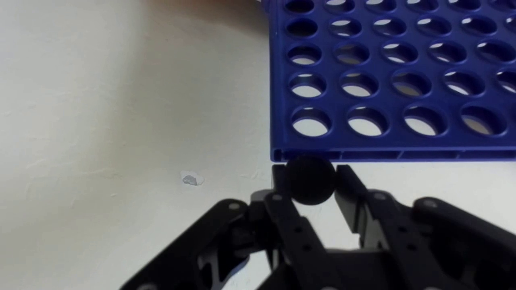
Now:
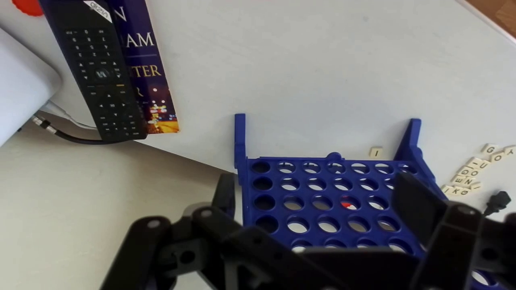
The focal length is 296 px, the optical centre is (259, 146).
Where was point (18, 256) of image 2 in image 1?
[6, 83]
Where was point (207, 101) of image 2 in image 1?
out of view
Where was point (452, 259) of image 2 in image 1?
on the gripper
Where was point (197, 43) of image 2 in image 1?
out of view
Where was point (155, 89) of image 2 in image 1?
out of view
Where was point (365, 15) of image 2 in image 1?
out of view
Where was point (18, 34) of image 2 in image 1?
out of view
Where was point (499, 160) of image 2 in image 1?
out of view
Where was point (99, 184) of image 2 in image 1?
[105, 11]
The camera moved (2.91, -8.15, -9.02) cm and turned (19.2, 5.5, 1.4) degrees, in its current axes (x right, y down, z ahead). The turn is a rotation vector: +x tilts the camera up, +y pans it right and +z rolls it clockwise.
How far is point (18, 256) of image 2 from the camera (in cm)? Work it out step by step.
In image 1: (6, 83)
Lens distortion: small
Without the rotation = (6, 83) rotated by (-19.2, -5.5, -1.4) degrees = (-44, 189)
Disparity in y = 189 - 256 = -67 px
Pixels from centre = 189 - 146 = 43 px
Depth = (focal length * move down - pixels from centre * move ahead) / disparity = (296 * (-8.15) - 43 * (-9.02)) / (-67) = (-2412.4 - (-387.86)) / (-67) = -2024.54 / (-67) = 30.2 cm
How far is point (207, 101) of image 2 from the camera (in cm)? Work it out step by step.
In image 1: out of view, so can't triangulate
Estimated depth ≈ 40.3 cm
